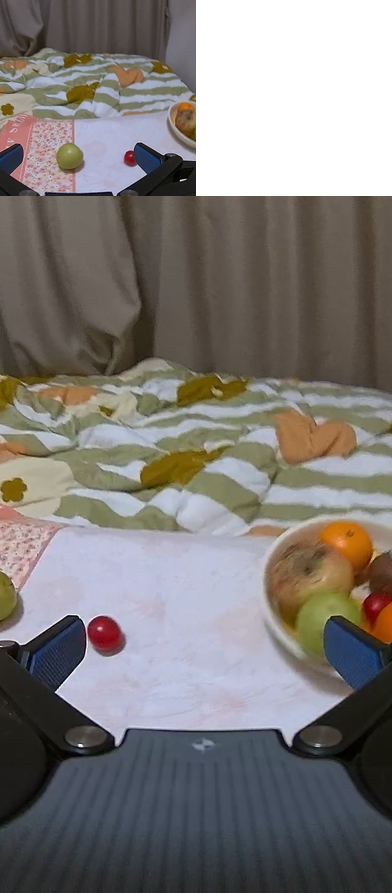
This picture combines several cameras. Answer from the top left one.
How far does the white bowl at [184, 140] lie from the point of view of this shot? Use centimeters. 36.3 cm
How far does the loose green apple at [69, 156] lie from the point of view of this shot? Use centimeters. 32.7 cm
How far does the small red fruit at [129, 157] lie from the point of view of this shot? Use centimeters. 34.1 cm
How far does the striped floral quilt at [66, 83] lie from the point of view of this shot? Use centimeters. 99.1 cm
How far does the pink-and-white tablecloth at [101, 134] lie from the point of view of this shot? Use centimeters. 42.5 cm
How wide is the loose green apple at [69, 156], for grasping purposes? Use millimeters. 55 mm
